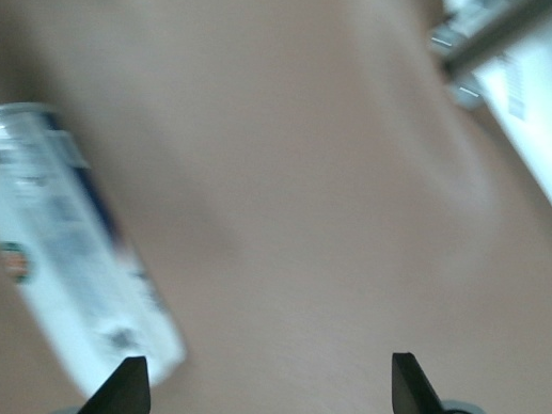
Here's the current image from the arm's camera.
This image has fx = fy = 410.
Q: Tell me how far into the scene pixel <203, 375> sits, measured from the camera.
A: about 35 centimetres
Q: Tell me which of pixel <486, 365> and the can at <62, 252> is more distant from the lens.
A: pixel <486, 365>
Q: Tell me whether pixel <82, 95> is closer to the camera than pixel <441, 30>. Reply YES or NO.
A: YES
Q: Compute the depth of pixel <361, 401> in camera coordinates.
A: about 37 centimetres
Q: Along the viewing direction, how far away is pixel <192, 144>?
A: about 37 centimetres
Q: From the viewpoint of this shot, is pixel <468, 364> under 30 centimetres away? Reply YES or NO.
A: NO
